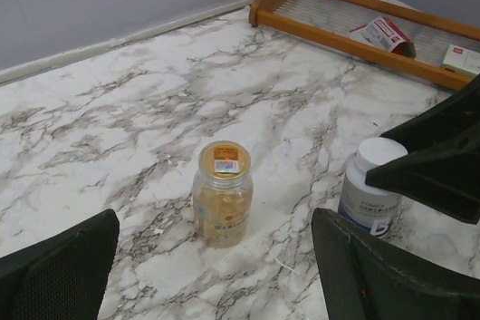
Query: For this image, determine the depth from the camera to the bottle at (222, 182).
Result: 259 millimetres
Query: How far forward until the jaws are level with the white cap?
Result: 114 millimetres
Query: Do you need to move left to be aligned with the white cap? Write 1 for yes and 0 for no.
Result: 0
